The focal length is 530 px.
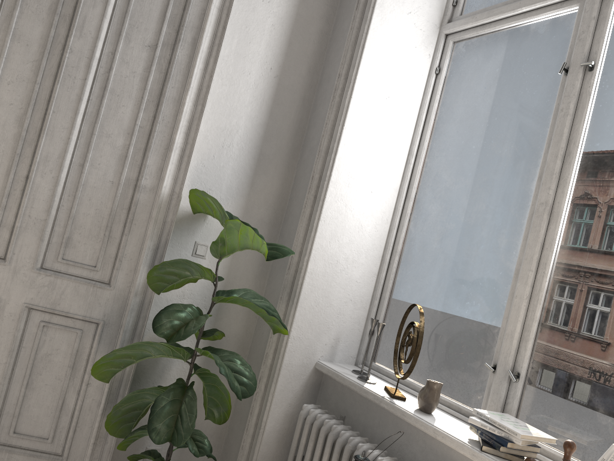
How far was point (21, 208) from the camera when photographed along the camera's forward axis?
99.2 inches

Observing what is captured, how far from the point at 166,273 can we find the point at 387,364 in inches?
47.8

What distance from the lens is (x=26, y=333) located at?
2.55m

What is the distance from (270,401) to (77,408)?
94 centimetres

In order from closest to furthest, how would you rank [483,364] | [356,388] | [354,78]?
1. [483,364]
2. [356,388]
3. [354,78]

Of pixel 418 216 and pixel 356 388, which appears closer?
pixel 356 388

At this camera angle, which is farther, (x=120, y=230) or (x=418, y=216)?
(x=418, y=216)

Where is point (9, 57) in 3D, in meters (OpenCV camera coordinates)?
(-1.42, -0.85, 2.53)

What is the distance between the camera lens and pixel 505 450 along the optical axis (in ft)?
6.06

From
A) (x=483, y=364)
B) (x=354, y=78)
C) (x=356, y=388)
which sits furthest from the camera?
(x=354, y=78)

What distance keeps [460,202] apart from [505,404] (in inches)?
38.1

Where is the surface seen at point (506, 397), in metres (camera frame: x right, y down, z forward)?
(0.81, 0.66, 2.15)

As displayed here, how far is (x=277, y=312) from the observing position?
261 cm

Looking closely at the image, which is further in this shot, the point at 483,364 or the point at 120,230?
the point at 120,230

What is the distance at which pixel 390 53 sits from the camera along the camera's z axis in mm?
2817

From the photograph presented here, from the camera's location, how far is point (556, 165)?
2183mm

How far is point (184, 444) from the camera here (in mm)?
2442

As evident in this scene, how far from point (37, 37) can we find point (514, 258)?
244cm

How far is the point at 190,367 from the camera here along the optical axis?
7.87 feet

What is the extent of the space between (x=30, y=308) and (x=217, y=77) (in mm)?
1453

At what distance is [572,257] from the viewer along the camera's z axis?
2.08 metres

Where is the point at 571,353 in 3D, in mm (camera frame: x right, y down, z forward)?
(992, 445, 1996)

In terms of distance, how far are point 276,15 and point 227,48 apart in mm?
355
